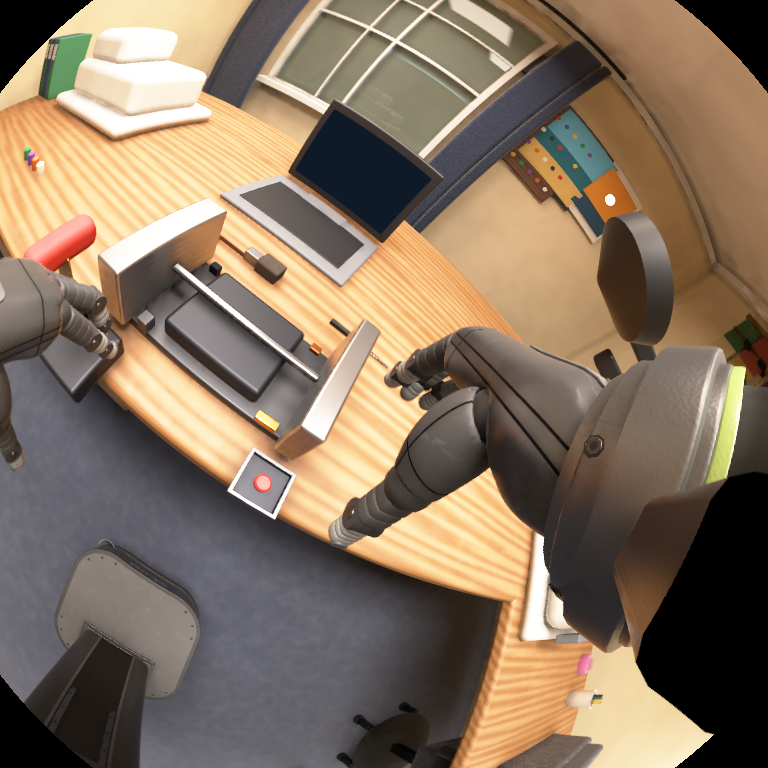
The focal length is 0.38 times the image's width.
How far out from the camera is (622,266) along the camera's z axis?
339 mm

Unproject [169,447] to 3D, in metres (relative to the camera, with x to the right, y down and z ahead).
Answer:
(-0.851, 0.252, 0.914)

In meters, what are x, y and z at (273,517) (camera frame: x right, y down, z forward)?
(-0.150, 0.181, 0.346)

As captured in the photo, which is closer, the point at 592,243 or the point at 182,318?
the point at 182,318

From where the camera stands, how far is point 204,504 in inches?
35.97

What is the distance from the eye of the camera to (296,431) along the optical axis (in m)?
0.347

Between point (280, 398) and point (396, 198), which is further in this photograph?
point (396, 198)

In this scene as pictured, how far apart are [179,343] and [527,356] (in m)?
0.465

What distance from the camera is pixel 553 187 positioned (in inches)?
59.60

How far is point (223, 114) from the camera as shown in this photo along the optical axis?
76.3 centimetres

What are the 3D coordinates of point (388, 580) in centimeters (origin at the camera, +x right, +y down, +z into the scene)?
(2.2, 98.2, 122.3)

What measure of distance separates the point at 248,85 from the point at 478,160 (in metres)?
1.941

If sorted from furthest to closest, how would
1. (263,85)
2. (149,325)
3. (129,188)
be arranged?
(263,85) → (129,188) → (149,325)

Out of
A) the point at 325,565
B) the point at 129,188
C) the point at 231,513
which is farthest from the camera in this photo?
the point at 325,565

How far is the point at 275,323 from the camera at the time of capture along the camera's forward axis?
1.532 ft

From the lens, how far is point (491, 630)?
4.607 ft

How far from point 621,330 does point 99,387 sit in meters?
1.669

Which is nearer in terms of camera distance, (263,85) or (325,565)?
(325,565)

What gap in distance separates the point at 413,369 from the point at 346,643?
1437 millimetres

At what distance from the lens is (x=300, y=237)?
2.186 feet

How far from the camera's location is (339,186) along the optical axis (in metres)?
0.786

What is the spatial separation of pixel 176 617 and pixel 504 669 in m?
0.944

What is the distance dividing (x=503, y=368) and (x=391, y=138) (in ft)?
2.988
